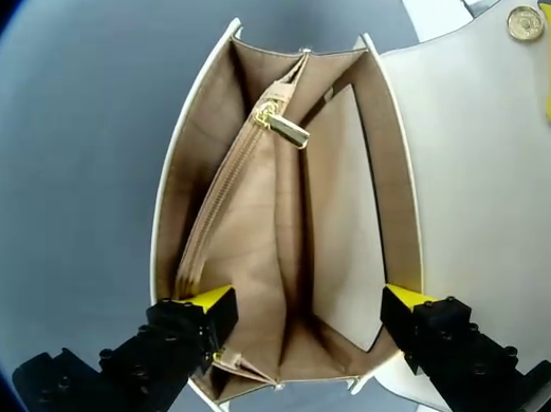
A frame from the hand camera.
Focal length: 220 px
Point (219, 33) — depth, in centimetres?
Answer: Roughly 17.4 centimetres.
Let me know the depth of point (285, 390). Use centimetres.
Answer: Roughly 18.5 centimetres.
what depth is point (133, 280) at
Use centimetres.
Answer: Roughly 14.5 centimetres.
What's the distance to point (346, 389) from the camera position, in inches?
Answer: Roughly 8.4 inches.
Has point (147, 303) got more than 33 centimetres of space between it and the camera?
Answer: No.
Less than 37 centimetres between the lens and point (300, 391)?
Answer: Yes.
